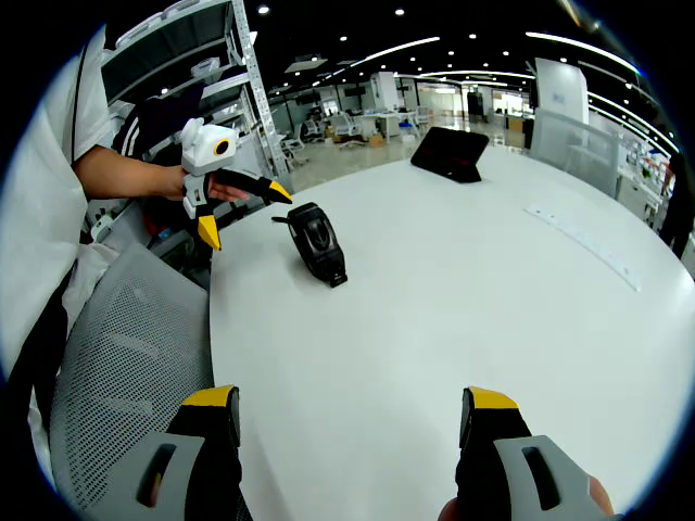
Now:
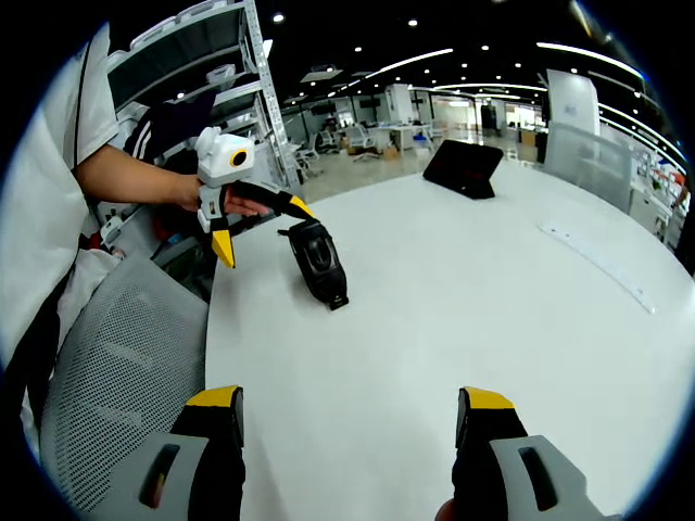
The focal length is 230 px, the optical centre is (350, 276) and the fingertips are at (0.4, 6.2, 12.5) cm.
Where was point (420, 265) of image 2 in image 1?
[413, 244]
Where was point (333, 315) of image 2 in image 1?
[333, 294]
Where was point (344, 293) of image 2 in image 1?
[343, 272]
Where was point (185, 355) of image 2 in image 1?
[190, 342]
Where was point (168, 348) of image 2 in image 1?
[173, 336]
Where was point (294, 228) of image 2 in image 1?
[293, 213]
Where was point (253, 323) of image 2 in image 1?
[256, 305]
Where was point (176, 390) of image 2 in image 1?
[184, 376]
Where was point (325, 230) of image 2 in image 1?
[323, 213]
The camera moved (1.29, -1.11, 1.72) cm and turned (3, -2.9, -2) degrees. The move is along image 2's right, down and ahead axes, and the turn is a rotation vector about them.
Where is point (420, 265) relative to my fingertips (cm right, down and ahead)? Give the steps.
Match in image 1: (413, 244)
Lens distortion: small
Corrected for the turn = (413, 244) rotated by (-3, 2.9, 2) degrees = (426, 258)
Parallax in y = 258 - 265 = -7 px, too small to triangulate
Depth ~ 30.5 cm
Right of the camera ~ 9.6 cm
Down from the camera ~ -1.5 cm
Offset = (right, down, depth) - fingertips = (9.6, -1.5, 30.5) - (0.4, 6.2, 12.5) = (9.2, -7.7, 18.0) cm
Between the fingers? no
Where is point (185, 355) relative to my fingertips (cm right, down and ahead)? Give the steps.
Match in image 1: (190, 342)
Lens distortion: too large to triangulate
Depth ~ 24.2 cm
Right of the camera ~ -22.7 cm
Down from the camera ~ 10.9 cm
Offset = (right, down, depth) - fingertips = (-22.7, 10.9, 24.2) - (0.4, 6.2, 12.5) = (-23.1, 4.7, 11.7) cm
Between the fingers? no
